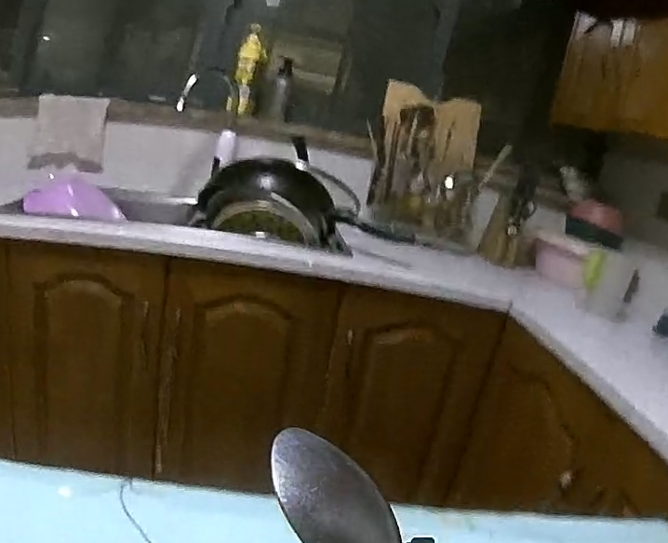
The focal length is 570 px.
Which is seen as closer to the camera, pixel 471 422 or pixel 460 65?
pixel 471 422

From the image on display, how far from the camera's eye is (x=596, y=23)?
5.206 ft

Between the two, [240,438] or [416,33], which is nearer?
[240,438]

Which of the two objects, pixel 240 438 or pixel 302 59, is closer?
pixel 240 438

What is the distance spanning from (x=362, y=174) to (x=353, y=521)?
1.501 m

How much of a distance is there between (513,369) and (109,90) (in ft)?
4.134

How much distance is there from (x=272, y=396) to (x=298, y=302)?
0.594 feet

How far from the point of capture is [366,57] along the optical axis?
1.606 metres

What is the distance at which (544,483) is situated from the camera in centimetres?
93.7

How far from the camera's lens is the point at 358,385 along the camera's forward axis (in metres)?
1.079

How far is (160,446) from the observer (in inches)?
42.31

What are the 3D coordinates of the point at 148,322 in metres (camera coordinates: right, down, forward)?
(-0.331, 0.081, 1.032)

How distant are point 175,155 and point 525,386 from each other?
1040 millimetres

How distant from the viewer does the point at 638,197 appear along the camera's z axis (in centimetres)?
157.6

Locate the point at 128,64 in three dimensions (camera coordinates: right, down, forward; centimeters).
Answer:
(-56.4, -59.1, 152.3)

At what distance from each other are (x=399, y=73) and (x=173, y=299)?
0.967m

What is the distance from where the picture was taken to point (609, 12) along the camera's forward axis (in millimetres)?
1543

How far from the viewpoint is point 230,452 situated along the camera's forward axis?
1.086 metres

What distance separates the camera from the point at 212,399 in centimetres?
106.4

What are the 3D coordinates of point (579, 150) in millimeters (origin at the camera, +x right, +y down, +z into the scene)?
(751, -409, 1752)

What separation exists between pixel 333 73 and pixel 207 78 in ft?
1.119
